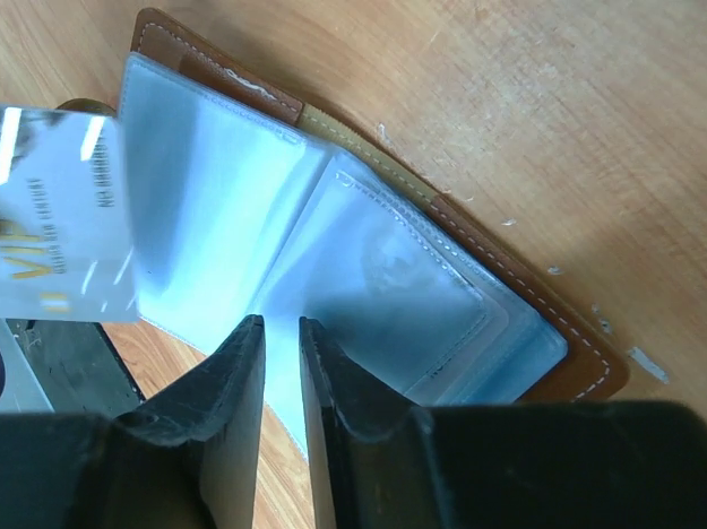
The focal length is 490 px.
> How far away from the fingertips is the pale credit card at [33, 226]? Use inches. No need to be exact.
3 inches
